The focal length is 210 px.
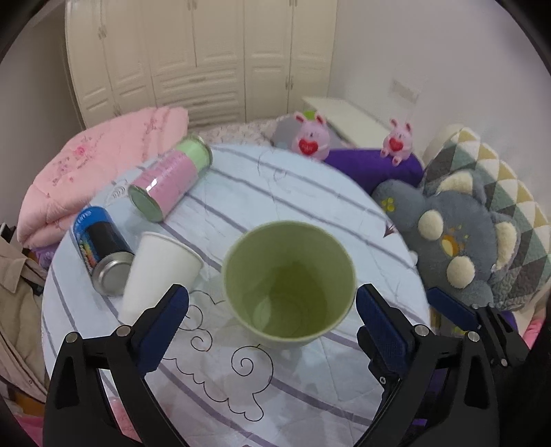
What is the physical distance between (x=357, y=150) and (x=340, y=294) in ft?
2.203

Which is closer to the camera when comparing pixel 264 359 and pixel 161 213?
pixel 264 359

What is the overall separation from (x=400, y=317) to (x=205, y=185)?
12.03 inches

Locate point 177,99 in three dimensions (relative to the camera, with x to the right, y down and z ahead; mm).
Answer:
(-792, -1078, 1454)

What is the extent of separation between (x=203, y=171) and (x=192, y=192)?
1.45 inches

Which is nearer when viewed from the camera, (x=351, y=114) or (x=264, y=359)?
(x=264, y=359)

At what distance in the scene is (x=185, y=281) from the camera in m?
0.178

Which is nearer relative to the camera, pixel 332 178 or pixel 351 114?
pixel 332 178

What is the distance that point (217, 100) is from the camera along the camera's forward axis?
1566mm

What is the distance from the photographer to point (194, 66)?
127.9 cm

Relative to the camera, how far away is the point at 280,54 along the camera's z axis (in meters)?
1.353

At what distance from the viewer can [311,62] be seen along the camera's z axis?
1445mm

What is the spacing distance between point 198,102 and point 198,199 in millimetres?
1690

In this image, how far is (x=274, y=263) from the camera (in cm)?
16.4

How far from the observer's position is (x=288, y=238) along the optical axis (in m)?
0.146

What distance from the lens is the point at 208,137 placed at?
4.230ft

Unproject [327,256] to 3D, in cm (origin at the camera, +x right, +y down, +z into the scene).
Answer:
(3.9, 2.1, 14.0)

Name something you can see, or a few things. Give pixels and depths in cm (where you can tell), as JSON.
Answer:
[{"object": "white paper cup", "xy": [158, 272], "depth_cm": 16.1}, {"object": "purple cushion", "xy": [372, 169], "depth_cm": 62.5}, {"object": "blue can", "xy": [102, 251], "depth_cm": 16.6}, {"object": "grey plush toy", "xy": [458, 241]}, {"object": "pink-and-green canister", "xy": [170, 182], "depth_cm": 25.1}]
